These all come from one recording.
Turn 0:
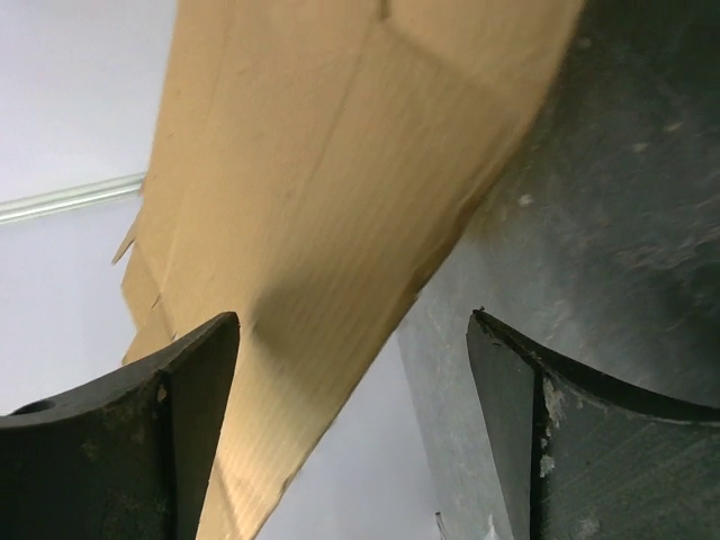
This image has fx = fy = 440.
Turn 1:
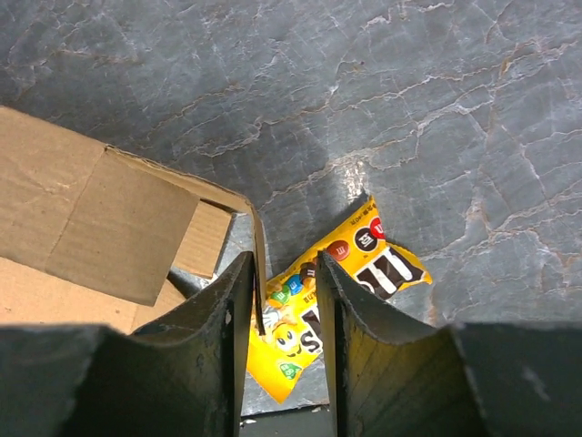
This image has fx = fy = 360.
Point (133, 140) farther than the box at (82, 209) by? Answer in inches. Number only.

3.5

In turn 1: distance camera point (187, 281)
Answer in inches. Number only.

8.9

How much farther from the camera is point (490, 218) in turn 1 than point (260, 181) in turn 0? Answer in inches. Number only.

2.4

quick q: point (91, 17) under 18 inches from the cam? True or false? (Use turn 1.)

True

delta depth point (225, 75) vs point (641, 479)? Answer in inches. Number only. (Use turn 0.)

4.0

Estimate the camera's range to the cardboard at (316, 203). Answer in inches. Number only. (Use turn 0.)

5.0

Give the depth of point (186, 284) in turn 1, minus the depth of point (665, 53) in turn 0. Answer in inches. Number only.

5.3

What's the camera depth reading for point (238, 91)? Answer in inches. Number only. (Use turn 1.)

8.1

